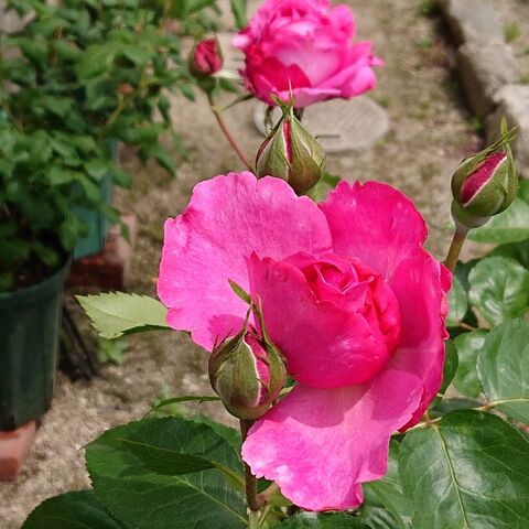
Q: is the bud on stem at pixel (484, 183) thinner than 46 mm across
A: Yes.
Q: 70 mm: is the large pink rose flower at pixel (316, 321) wider than that?
A: Yes.
Q: What width must the gripper clear to close on the green stem at pixel (250, 483)?
A: 3 mm.
Q: how long is the thing, the bud on stem at pixel (484, 183)
A: 36 mm.
